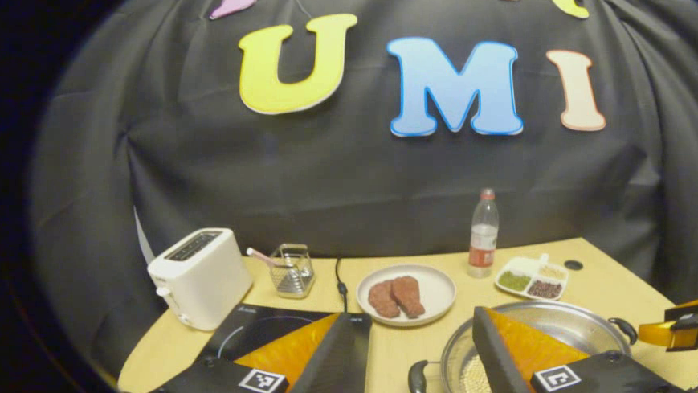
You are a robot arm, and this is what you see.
Question: Is the surface at 360,180 out past 1000mm from the camera?
Answer: no

Question: closer one? the surface at 192,138 / the surface at 539,199
Reply in plain English.
Answer: Measured from the camera, the closer of the surface at 192,138 and the surface at 539,199 is the surface at 539,199.

Question: Give an estimate of the distance between the surface at 557,44 and the surface at 360,180. (in mm) Reply in plain English.
Answer: The direct distance between the surface at 557,44 and the surface at 360,180 works out to 771mm.

Question: please estimate depth for the surface at 448,28
(in mm) Reply in plain English.
Answer: The surface at 448,28 appears at a camera distance of 510mm.

Question: Looking at this photo, what's the depth of the surface at 495,188, in mm? Reply in plain English.
Answer: The camera's distance to the surface at 495,188 comes out to 589mm.

